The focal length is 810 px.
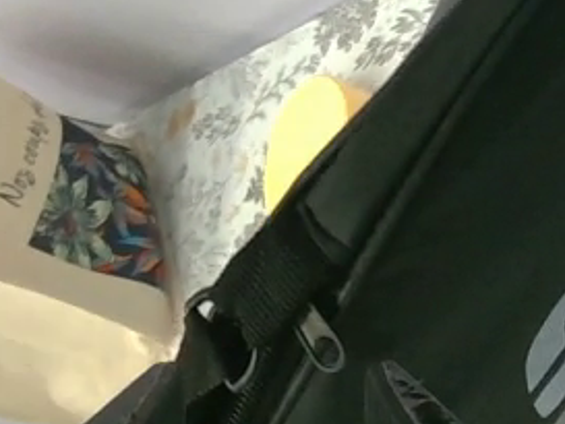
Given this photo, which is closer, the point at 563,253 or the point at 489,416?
the point at 563,253

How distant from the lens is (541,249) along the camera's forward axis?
0.206 metres

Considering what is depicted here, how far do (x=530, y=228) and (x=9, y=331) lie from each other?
22.88 inches

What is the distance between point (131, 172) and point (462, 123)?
0.672 meters

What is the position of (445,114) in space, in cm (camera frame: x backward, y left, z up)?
(-16.7, -3.3, 2.0)

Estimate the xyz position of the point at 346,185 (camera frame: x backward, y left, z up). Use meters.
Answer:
(-0.176, -0.014, 0.006)

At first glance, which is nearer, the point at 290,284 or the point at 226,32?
the point at 290,284

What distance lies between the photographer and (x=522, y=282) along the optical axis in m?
0.210

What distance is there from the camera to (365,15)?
0.592 meters

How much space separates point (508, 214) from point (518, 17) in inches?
1.91

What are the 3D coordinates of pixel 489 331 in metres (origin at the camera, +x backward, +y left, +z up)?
(-0.215, -0.055, -0.032)

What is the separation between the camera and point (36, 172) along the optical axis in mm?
705

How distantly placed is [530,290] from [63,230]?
55.7cm

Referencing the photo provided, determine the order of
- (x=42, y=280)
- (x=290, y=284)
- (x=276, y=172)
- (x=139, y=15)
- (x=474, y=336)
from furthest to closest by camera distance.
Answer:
1. (x=139, y=15)
2. (x=42, y=280)
3. (x=276, y=172)
4. (x=474, y=336)
5. (x=290, y=284)

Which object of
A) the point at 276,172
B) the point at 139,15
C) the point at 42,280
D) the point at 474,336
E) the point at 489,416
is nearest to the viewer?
the point at 474,336

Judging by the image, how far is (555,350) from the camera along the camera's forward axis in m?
0.250

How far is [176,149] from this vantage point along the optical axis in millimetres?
848

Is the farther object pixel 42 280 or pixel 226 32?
pixel 226 32

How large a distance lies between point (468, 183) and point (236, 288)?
56 mm

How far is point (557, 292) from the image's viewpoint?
22.5 centimetres

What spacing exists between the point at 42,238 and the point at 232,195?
16.8 cm

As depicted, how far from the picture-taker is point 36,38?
813 millimetres

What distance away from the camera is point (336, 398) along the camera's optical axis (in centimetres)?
19.4
